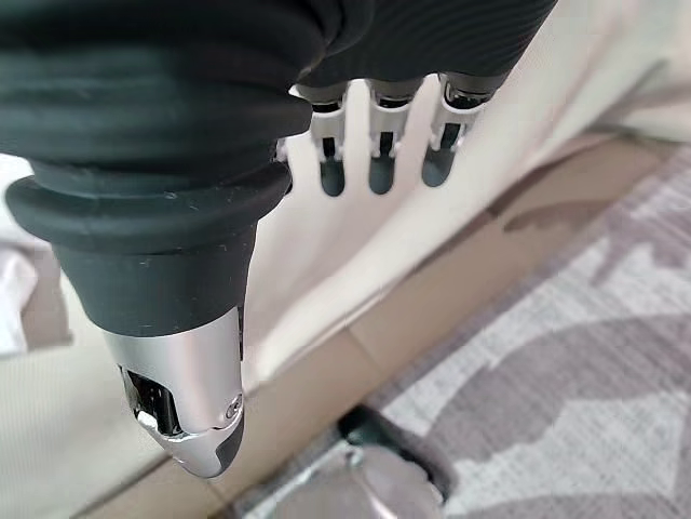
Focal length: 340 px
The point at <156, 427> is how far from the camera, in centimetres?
It's roughly 7.4 cm from the lens.
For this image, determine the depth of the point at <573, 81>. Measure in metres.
I'd estimate 0.310 m.
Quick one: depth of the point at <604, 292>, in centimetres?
Roughly 61.3 cm.
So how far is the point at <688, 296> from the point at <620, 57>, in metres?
They're about 0.519 m apart.
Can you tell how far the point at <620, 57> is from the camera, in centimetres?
About 31.9 cm from the camera.
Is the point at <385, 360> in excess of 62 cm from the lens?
no
